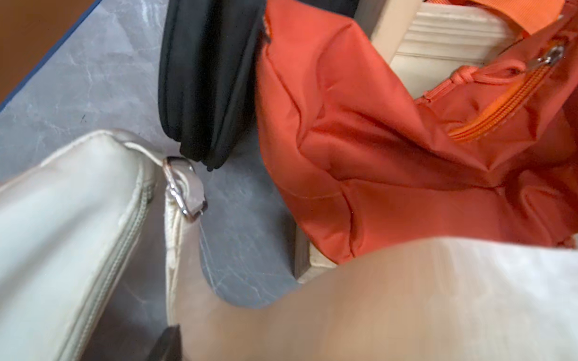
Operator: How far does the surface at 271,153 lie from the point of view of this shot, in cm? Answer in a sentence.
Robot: From the viewpoint of this photo, the surface at 271,153 is 14.6 cm away.
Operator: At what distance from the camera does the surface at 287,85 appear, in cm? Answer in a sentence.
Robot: Looking through the camera, the surface at 287,85 is about 12.9 cm away.
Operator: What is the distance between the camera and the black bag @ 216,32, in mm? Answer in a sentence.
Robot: The black bag @ 216,32 has a depth from the camera of 118 mm.
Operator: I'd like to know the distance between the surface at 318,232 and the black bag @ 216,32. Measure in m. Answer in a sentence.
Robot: The direct distance between the surface at 318,232 and the black bag @ 216,32 works out to 0.110 m.
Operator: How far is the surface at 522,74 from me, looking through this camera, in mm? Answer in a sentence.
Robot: The z-distance from the camera to the surface at 522,74 is 220 mm.
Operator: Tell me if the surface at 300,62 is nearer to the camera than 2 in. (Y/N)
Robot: N
